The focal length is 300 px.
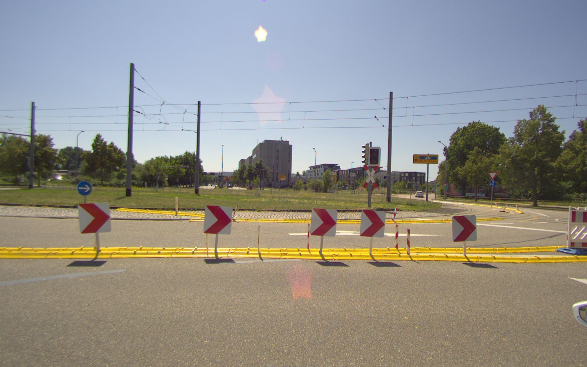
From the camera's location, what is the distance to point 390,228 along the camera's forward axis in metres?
6.03

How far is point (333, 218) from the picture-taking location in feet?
19.4

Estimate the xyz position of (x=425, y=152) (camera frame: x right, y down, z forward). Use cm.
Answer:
(1115, -274, 2586)

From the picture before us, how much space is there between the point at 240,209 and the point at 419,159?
23503 mm

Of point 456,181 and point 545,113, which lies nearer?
point 545,113

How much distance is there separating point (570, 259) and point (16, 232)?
1169cm

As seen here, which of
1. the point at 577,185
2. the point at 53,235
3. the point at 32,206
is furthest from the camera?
the point at 577,185

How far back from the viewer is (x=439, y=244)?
665cm

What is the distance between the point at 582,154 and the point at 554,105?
1072 cm

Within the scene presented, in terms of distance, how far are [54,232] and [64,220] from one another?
1.82 metres

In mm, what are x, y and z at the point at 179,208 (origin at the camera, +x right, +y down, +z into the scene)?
(-4157, 777, 10806)

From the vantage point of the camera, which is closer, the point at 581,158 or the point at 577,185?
the point at 581,158

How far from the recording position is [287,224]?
29.6 ft

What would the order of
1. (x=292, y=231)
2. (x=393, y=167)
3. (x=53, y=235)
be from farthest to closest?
(x=393, y=167) → (x=292, y=231) → (x=53, y=235)

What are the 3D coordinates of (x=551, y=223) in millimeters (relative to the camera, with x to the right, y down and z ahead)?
(10428, 1491, 12283)

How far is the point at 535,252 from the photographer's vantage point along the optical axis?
6.28 m

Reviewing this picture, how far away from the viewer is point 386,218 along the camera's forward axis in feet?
19.7

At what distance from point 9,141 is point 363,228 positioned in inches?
3579

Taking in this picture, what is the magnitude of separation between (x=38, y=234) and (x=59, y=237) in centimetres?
64

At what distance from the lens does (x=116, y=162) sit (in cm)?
6227

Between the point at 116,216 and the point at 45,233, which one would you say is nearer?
the point at 116,216

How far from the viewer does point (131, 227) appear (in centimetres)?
541

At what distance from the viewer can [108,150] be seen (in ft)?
195
